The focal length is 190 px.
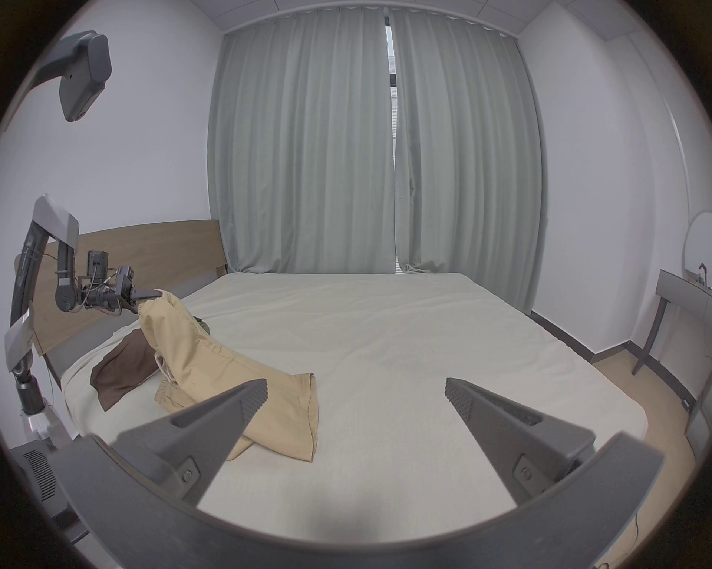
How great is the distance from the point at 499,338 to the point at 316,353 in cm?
63.1

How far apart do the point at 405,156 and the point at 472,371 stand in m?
1.34

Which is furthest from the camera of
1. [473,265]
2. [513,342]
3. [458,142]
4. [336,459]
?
[473,265]

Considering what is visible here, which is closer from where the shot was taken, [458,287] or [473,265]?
[458,287]

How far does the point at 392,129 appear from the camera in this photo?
1149 mm

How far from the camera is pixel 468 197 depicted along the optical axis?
4.047 feet

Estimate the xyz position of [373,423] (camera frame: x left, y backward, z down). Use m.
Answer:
(-0.037, -0.329, 0.274)

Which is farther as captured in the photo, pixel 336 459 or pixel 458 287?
pixel 458 287

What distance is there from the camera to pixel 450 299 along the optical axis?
0.94m

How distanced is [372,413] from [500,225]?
1.60 m

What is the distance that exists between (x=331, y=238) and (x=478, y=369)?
124.5 centimetres

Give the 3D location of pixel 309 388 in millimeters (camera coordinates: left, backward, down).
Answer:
(109, -412, 241)

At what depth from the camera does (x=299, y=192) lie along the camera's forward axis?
1.32m

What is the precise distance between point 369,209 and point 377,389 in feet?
3.98

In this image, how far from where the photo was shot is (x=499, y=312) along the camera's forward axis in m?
0.78

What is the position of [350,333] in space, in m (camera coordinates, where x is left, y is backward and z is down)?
(0.016, -0.659, 0.170)

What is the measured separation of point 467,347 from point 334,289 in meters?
0.76

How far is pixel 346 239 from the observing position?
1.42 metres

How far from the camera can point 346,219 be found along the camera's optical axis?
1.37 metres

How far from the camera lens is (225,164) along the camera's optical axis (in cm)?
122.0

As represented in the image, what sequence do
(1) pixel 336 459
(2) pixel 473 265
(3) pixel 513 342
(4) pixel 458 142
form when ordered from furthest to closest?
1. (2) pixel 473 265
2. (4) pixel 458 142
3. (3) pixel 513 342
4. (1) pixel 336 459

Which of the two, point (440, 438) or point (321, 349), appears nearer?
point (440, 438)

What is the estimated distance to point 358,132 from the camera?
114.8 centimetres
